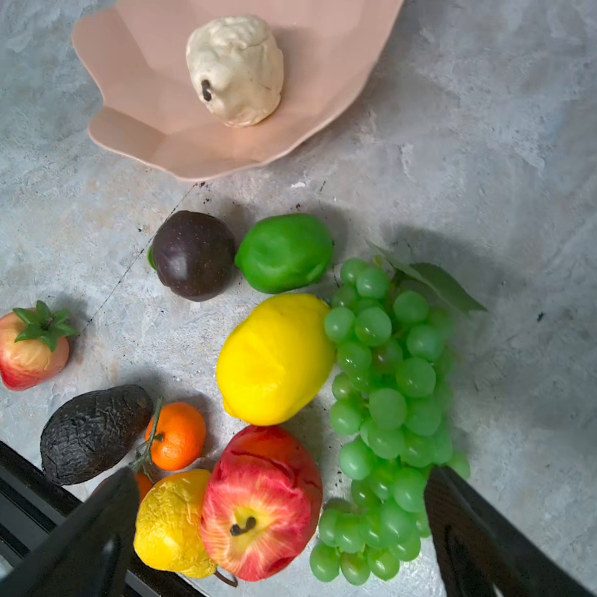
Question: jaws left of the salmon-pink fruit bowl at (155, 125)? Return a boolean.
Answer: False

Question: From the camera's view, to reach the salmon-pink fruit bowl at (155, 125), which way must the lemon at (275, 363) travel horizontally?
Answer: Left

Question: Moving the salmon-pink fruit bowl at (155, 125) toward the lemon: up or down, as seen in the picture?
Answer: Down

